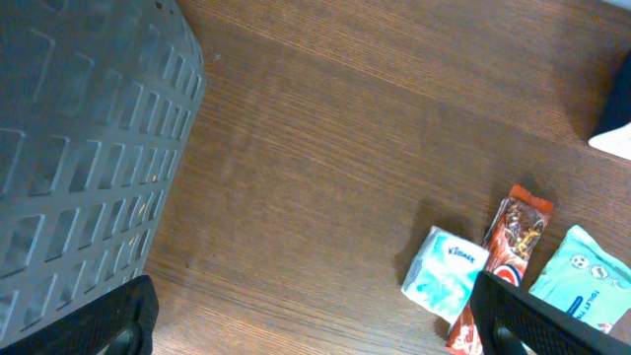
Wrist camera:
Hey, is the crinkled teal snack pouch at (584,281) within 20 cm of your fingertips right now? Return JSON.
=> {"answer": false}
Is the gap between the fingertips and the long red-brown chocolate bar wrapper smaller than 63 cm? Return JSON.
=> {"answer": true}
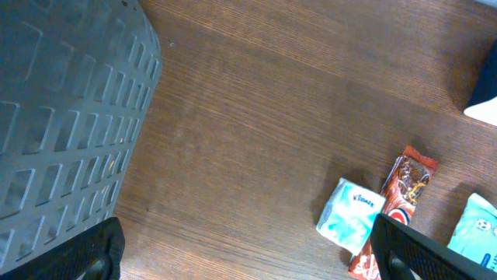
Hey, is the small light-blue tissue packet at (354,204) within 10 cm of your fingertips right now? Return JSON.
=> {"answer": false}
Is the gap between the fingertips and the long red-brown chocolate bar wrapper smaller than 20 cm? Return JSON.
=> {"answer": false}
